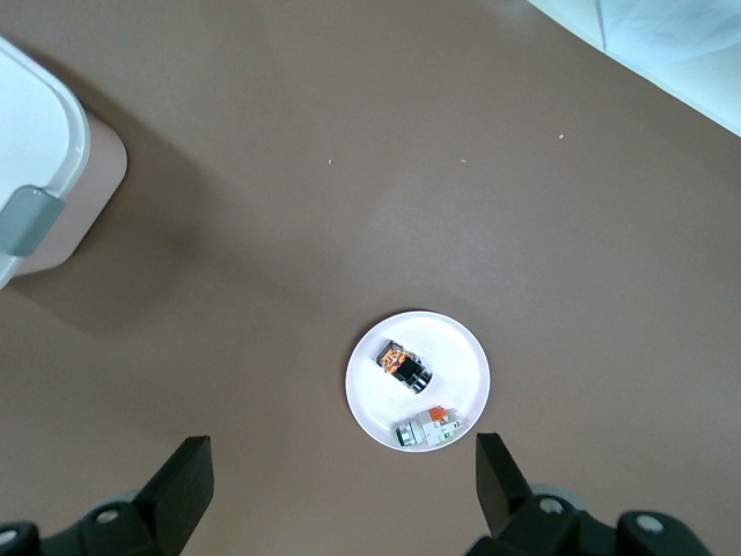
Do you know how wide the plate is? Tell me briefly.
It's about 0.184 meters across.
distance camera the plate
Tell me briefly.
It's roughly 0.585 meters from the lens.
